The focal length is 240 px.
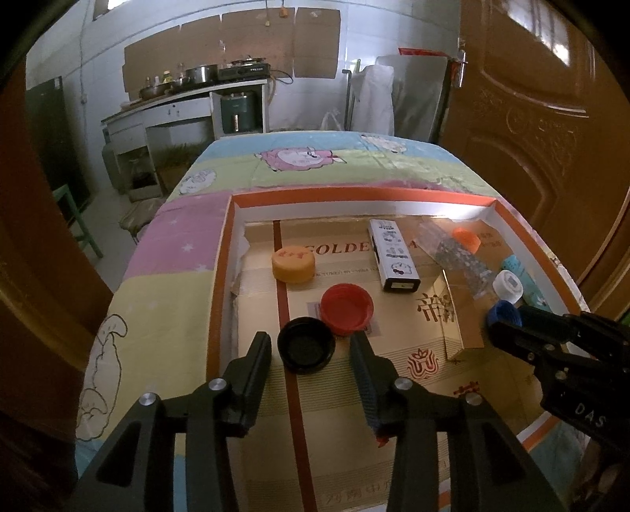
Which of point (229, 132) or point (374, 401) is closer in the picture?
point (374, 401)

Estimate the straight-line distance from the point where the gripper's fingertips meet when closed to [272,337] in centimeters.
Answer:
2.3

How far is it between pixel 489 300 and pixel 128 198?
2.246 m

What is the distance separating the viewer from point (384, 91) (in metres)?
0.970

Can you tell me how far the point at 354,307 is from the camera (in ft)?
0.454

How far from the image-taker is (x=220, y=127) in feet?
4.217

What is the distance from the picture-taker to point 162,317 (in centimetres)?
14.3

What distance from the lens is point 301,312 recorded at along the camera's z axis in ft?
0.475

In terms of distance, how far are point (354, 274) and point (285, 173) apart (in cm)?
19.4

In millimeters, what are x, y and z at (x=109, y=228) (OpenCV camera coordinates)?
(-1483, -343, 1273)

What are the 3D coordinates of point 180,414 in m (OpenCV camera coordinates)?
(-0.046, 0.048, 0.064)

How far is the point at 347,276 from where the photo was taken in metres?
0.169

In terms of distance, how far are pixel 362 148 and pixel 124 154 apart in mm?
1822

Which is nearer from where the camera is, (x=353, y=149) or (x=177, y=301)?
(x=177, y=301)

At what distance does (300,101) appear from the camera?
152.0 centimetres

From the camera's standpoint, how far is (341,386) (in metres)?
0.118

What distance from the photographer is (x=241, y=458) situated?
0.091 meters

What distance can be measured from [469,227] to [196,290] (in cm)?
27.4

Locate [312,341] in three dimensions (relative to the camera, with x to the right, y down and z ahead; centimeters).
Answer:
(0.0, 3.6, 12.8)

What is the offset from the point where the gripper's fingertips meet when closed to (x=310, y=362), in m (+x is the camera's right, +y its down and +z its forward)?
(-0.001, 0.011, -0.010)

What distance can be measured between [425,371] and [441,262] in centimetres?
9.2

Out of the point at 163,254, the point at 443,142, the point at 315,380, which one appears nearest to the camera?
the point at 315,380

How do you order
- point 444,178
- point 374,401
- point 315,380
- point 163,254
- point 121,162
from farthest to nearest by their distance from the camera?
1. point 121,162
2. point 444,178
3. point 163,254
4. point 315,380
5. point 374,401

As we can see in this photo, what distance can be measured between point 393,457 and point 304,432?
4.9cm

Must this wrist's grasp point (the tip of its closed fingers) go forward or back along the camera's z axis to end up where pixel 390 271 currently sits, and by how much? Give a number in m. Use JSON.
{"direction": "forward", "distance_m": 0.022}

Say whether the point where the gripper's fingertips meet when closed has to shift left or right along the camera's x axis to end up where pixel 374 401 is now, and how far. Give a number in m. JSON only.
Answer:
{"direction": "right", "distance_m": 0.022}

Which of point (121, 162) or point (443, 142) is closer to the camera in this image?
point (443, 142)
